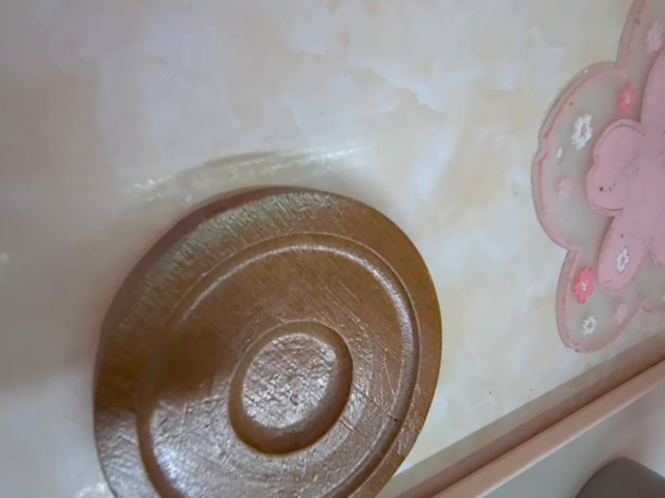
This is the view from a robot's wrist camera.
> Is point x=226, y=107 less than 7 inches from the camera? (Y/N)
Y
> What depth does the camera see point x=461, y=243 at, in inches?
About 6.2 inches from the camera.
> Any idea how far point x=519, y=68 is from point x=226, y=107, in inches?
The distance is about 4.1 inches.
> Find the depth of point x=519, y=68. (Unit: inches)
The depth is 6.1 inches.
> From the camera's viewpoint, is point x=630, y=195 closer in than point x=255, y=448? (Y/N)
N
